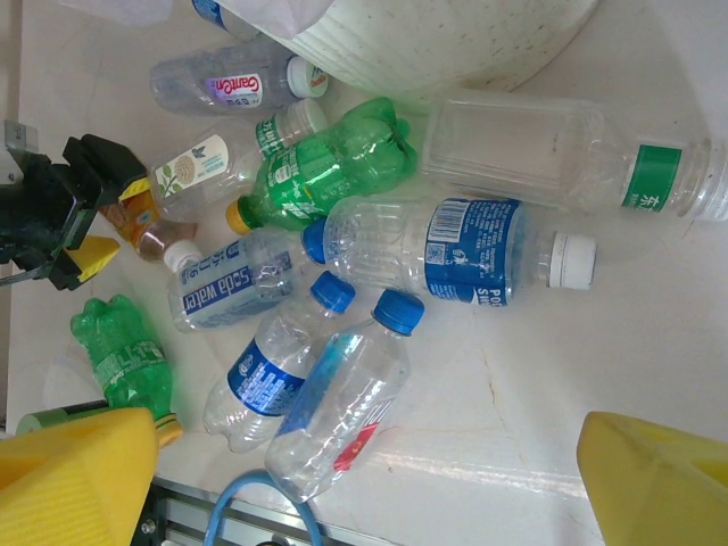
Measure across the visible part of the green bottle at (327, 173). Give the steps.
Physical size ≈ 16.0 cm
Edges: (233, 229), (408, 127)
Apparent size = √((408 − 233)² + (229 − 127)²) = 203 px
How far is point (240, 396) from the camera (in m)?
0.329
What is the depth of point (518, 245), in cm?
24.6
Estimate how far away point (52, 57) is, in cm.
60.7
